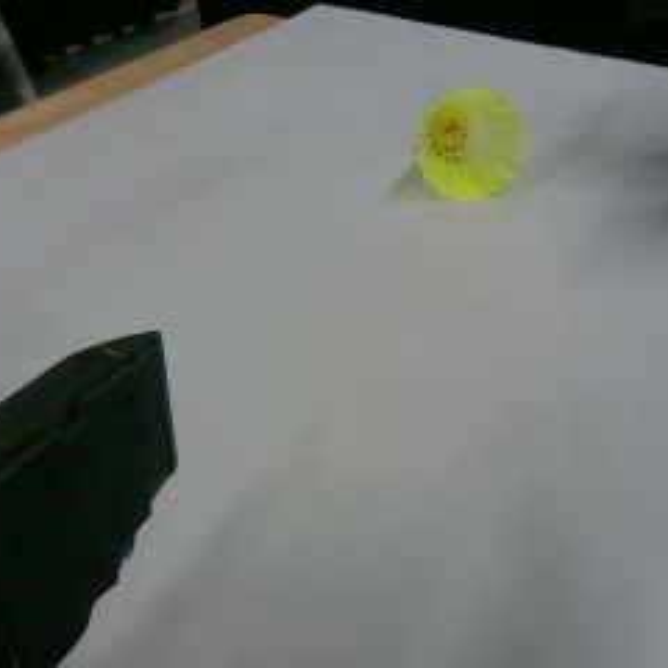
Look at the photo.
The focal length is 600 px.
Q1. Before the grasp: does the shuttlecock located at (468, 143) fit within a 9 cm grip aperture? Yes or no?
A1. Yes.

